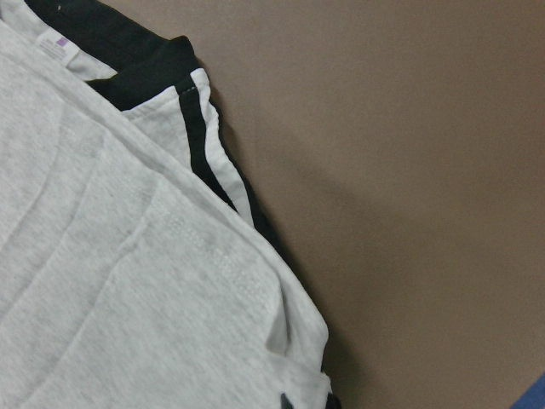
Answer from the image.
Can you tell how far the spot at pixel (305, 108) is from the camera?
Depth: 20.4 centimetres.
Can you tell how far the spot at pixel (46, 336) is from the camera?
Depth: 21.7 centimetres.
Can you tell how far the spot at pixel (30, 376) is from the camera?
Depth: 21.7 centimetres.
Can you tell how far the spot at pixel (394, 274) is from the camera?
Depth: 19.1 centimetres.
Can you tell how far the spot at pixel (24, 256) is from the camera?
Depth: 22.3 centimetres.
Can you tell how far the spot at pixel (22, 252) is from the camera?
Depth: 22.4 centimetres.
